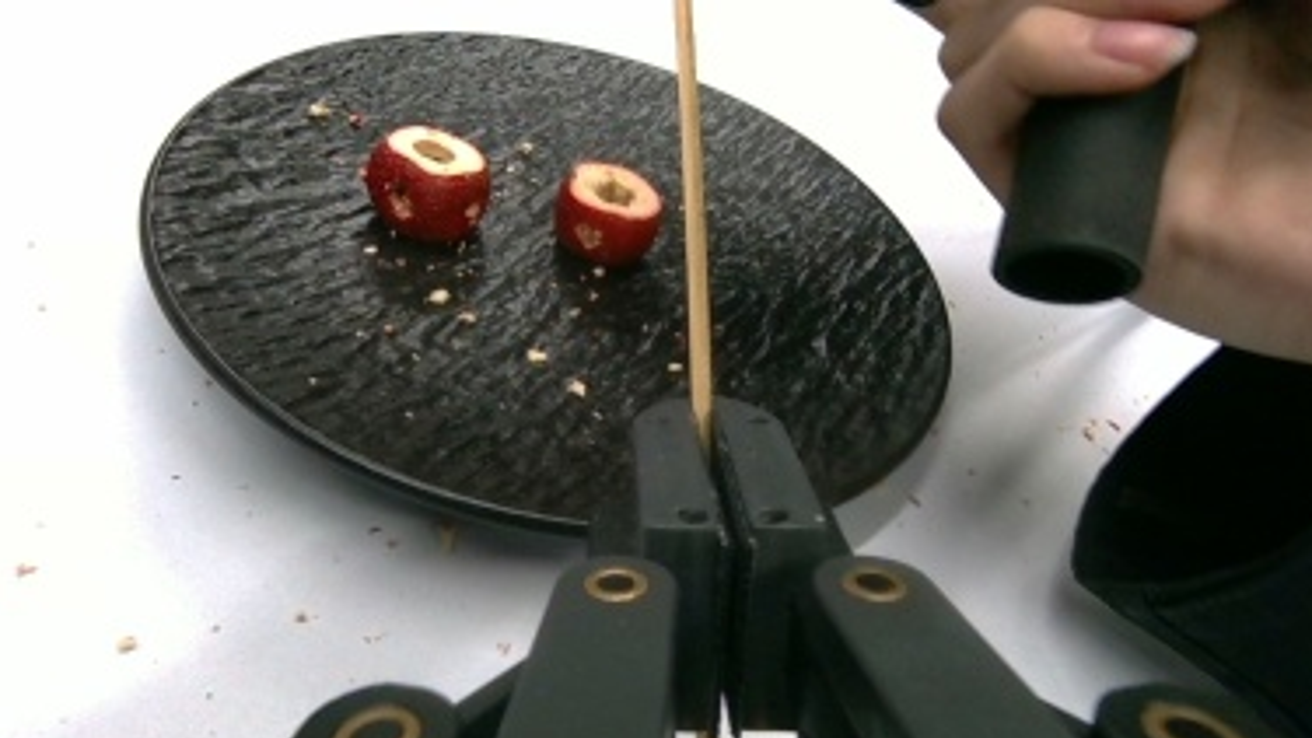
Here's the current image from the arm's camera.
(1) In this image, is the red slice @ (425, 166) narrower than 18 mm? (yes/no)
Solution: No
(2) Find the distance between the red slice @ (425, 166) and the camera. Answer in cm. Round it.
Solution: 19 cm
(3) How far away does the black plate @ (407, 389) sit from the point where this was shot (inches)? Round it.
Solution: 6 in
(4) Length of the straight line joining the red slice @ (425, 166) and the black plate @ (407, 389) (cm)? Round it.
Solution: 6 cm
